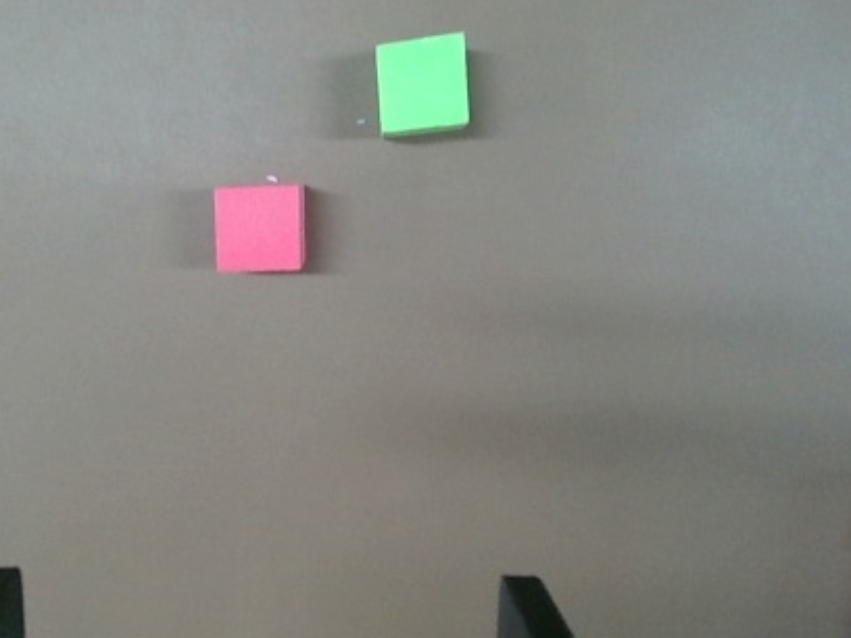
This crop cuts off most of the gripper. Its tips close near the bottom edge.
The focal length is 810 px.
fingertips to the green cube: 45 centimeters
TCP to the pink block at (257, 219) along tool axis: 41 centimeters
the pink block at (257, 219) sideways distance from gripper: 3 centimeters to the left
